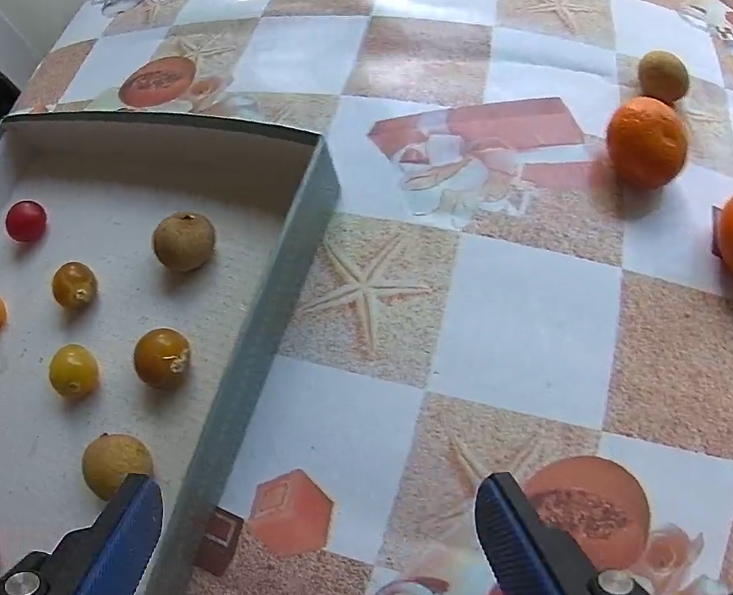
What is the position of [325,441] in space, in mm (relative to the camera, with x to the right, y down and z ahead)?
(-14, 51, 173)

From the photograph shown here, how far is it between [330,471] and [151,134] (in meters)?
0.168

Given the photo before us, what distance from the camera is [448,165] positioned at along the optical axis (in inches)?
8.14

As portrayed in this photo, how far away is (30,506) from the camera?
173mm

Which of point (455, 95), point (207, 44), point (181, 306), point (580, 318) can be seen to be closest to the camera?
point (580, 318)

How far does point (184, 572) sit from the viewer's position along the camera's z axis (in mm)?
151

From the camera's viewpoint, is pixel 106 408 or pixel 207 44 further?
pixel 207 44

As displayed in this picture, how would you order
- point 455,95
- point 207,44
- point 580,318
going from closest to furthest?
point 580,318, point 455,95, point 207,44

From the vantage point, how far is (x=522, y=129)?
0.684ft

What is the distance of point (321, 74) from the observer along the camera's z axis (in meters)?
0.237

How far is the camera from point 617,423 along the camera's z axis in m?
0.160

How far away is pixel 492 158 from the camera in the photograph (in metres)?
0.205

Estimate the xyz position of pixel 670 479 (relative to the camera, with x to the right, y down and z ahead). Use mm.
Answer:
(111, 61, 149)

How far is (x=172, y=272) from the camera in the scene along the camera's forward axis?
20.4cm

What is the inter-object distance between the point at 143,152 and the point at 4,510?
185 millimetres

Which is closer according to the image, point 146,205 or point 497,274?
point 497,274

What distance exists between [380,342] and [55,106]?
0.890ft

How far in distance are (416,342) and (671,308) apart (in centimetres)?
10.3

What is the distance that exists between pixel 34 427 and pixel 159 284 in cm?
9.0

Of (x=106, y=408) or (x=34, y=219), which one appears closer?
(x=106, y=408)

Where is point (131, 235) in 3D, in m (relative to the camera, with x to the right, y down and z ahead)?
(-0.108, -0.031, 0.215)

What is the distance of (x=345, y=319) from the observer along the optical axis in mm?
189

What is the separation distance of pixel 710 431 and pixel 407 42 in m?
0.224
